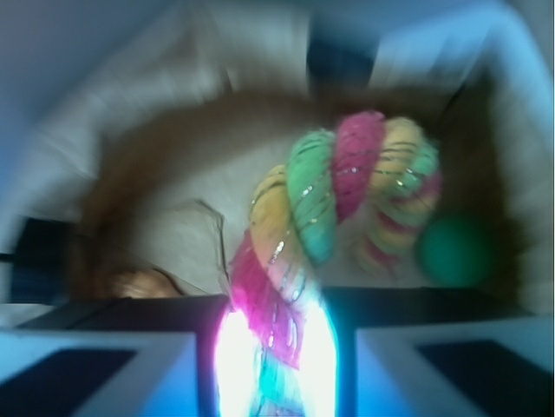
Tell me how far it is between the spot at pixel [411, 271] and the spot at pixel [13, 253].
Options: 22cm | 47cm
22cm
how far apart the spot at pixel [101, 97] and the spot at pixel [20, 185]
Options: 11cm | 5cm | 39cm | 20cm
5cm
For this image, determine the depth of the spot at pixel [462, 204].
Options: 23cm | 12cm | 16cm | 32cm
16cm
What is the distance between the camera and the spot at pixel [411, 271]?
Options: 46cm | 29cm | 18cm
18cm
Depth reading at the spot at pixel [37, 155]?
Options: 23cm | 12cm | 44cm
12cm
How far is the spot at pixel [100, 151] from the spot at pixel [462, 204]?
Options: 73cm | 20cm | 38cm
20cm
